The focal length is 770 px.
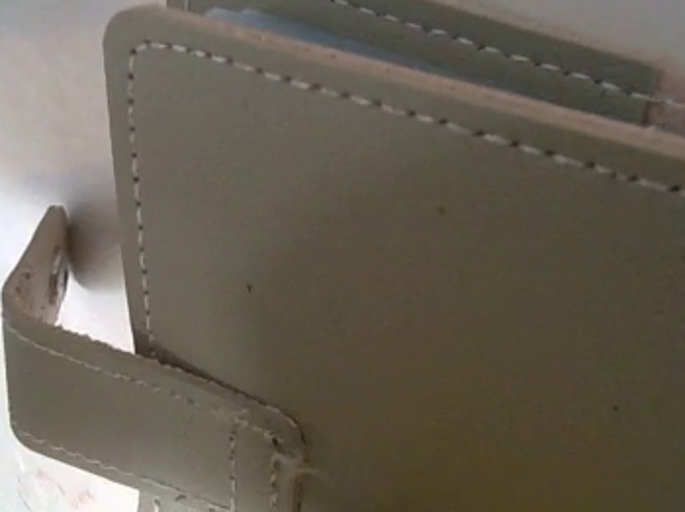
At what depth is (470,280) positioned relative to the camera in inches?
2.83

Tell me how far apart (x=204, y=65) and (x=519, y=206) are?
0.032m

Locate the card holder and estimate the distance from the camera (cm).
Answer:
(517,298), 7.1 cm

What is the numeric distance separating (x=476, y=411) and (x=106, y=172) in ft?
0.258

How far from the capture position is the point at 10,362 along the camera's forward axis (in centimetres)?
10.3

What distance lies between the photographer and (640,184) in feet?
0.207

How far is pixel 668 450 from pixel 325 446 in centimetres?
3.7

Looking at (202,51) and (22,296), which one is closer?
(202,51)

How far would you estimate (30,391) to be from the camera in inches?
4.09

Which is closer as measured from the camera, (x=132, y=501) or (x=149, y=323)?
(x=149, y=323)

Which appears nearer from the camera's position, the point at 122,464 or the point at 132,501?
the point at 122,464

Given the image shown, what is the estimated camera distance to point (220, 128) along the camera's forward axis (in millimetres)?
76

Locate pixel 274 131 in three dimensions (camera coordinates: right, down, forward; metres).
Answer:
(-0.006, -0.012, 0.074)

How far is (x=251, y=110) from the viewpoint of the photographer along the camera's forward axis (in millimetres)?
74

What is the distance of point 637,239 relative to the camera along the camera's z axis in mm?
64

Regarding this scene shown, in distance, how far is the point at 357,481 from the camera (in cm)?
8.8

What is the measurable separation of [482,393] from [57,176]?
9.3 centimetres

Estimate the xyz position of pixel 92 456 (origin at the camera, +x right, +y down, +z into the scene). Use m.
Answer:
(-0.034, 0.027, 0.104)
